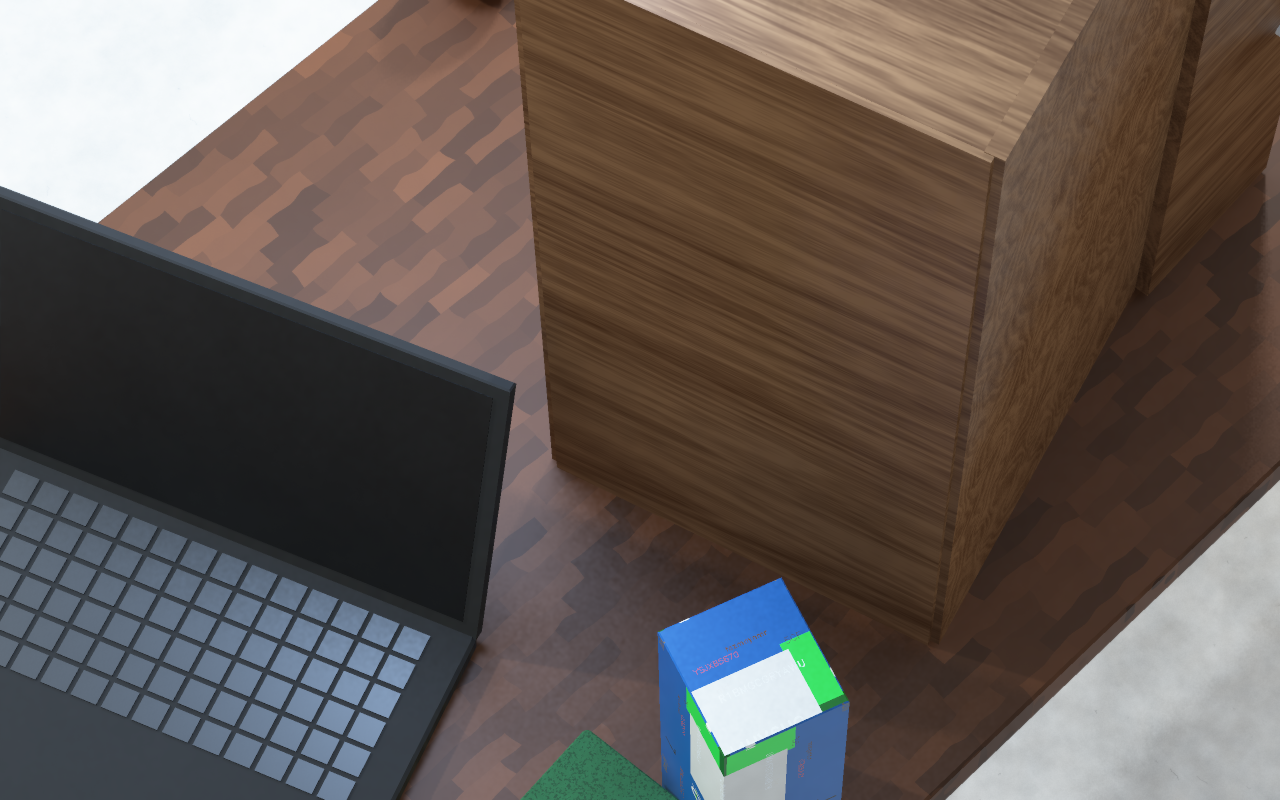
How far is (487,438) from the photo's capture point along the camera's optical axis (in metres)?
1.902

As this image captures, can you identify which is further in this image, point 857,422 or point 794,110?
point 857,422

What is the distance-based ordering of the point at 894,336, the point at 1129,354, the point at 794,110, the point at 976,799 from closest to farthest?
the point at 794,110, the point at 894,336, the point at 1129,354, the point at 976,799

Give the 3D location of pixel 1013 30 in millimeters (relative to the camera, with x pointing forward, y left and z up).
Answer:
(1593, -165, 164)

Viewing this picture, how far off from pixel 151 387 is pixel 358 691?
0.666ft

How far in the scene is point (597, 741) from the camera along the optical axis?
1944mm

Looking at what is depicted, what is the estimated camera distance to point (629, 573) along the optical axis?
6.671ft

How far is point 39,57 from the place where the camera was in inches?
123.99

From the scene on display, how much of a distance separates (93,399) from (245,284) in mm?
150

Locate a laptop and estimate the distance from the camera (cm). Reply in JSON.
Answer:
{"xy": [225, 529], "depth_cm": 203.0}

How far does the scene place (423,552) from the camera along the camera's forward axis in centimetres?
197.6

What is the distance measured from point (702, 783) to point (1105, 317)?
39.6 cm

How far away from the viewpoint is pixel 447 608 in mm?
1996

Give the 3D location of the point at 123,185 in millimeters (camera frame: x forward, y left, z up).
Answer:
(3086, 443, 184)

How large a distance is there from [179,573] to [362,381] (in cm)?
19.1

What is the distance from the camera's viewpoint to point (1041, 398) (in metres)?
1.961

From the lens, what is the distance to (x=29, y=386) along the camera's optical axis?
2.021 meters

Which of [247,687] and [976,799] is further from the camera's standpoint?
[976,799]
